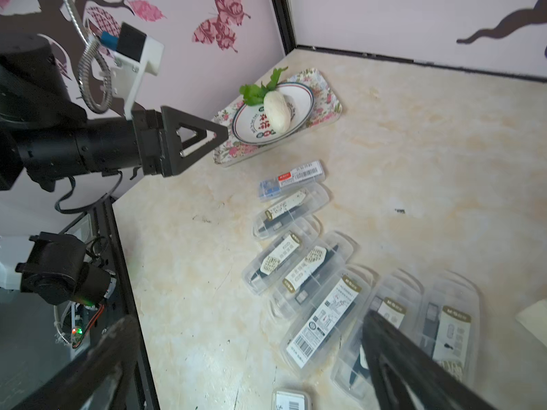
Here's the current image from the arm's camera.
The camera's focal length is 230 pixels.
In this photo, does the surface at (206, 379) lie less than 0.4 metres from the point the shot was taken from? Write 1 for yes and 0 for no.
1

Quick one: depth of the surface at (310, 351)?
272 millimetres

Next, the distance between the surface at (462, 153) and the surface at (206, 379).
463 millimetres

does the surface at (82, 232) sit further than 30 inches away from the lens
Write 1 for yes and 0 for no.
0

